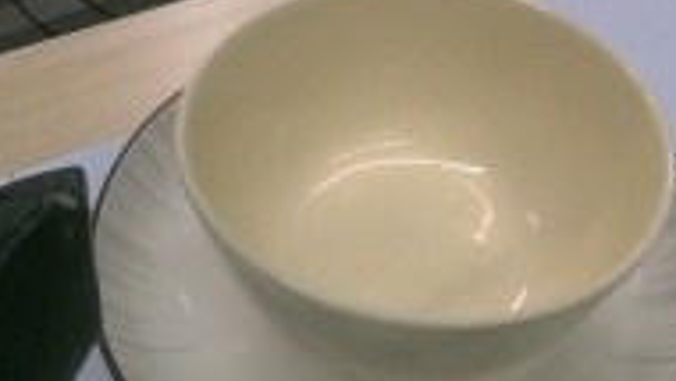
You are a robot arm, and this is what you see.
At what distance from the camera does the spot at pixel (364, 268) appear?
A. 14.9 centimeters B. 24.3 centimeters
B
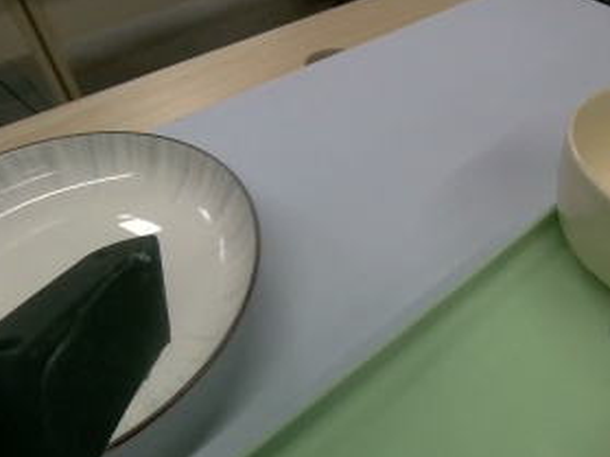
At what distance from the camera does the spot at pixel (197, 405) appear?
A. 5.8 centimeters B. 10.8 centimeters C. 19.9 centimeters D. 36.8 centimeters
C
